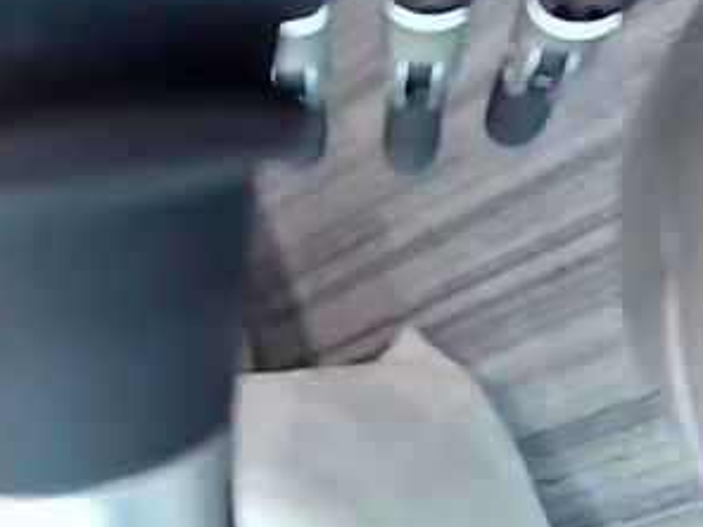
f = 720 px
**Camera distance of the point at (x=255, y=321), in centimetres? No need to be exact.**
68 cm

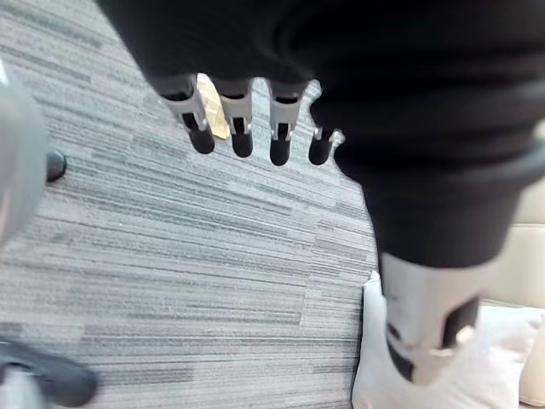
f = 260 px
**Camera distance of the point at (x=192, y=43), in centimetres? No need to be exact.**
7 cm

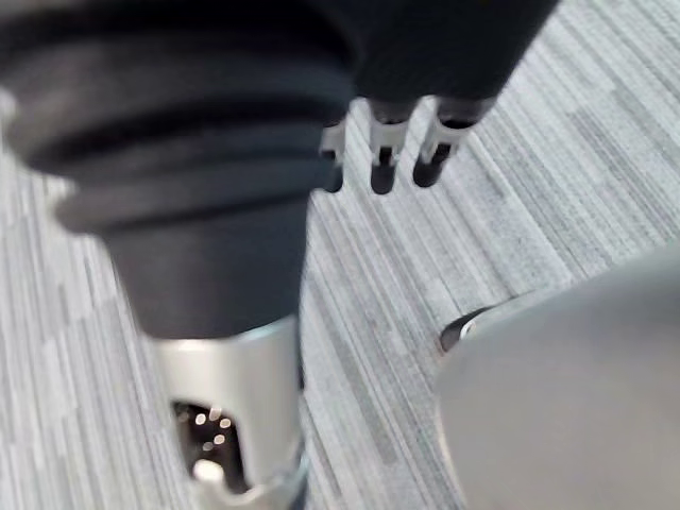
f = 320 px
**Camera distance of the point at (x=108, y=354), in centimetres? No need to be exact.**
82 cm

